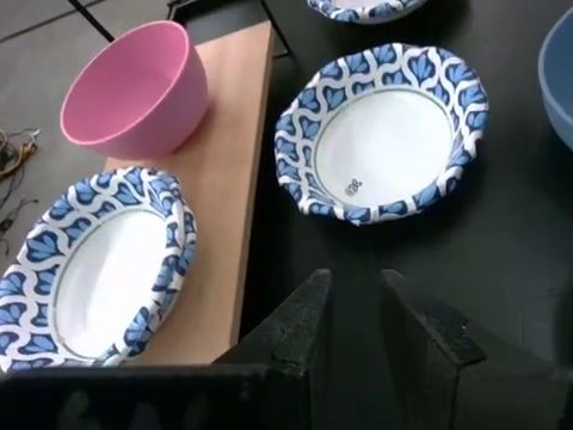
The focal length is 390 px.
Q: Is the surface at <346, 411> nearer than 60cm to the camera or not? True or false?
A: True.
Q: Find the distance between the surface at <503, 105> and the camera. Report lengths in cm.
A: Around 32.0cm.
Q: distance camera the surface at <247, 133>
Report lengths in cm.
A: Around 37.7cm.
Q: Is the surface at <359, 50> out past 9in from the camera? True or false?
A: True.
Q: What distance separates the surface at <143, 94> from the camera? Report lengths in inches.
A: Around 17.4in.
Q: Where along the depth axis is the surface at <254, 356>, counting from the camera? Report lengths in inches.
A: Around 2.4in.
